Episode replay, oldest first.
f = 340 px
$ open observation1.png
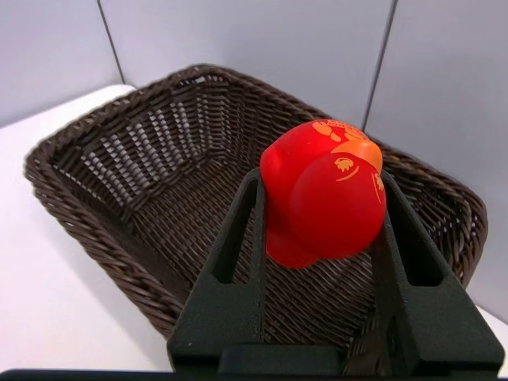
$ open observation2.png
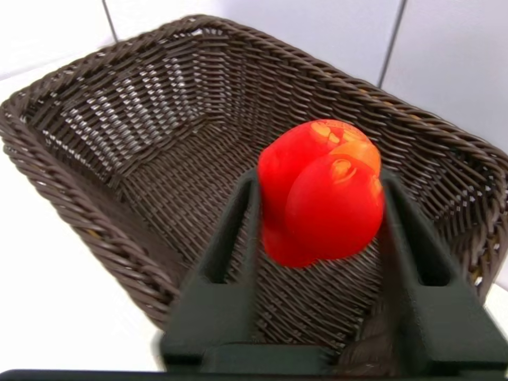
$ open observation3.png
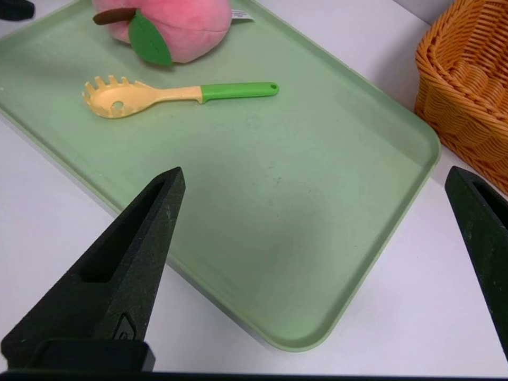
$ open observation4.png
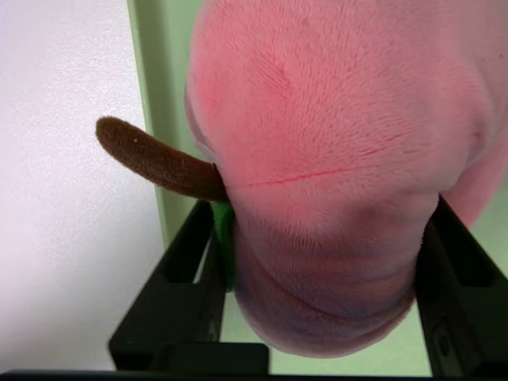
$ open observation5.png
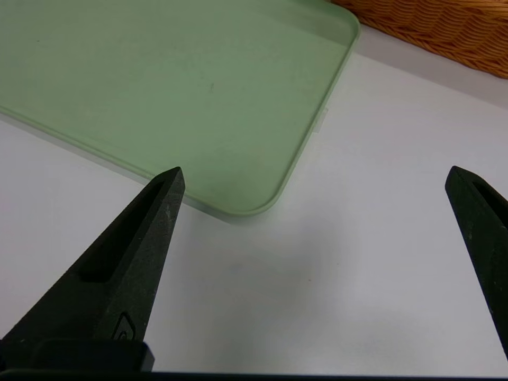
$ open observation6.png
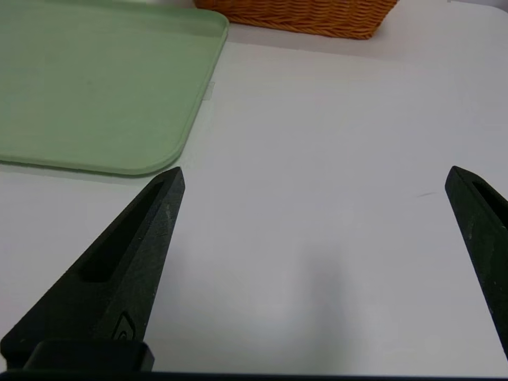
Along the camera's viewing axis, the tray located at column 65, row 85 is 33.9 cm out.
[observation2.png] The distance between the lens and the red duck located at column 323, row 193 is 9.6 cm.
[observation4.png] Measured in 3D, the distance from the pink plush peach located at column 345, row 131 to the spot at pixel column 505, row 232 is 12.0 cm.
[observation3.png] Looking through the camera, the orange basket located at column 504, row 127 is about 25.8 cm away.
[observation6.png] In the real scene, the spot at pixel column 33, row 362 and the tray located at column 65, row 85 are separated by 34.0 cm, point to point.
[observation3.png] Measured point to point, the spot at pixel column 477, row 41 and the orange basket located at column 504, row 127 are 18.2 cm apart.
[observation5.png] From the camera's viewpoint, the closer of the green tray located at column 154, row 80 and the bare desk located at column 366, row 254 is the bare desk.
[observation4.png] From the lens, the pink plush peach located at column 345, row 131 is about 7.0 cm away.
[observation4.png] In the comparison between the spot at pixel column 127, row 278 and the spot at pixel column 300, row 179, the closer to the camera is the spot at pixel column 300, row 179.
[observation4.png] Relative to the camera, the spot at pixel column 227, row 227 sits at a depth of 10.3 cm.
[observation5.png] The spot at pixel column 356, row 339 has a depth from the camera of 23.9 cm.
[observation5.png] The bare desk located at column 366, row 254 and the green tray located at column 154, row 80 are 25.3 cm apart.
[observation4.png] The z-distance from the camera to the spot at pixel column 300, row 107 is 7.1 cm.
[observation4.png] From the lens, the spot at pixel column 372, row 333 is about 9.6 cm away.
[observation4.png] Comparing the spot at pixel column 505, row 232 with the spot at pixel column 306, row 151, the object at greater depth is the spot at pixel column 505, row 232.
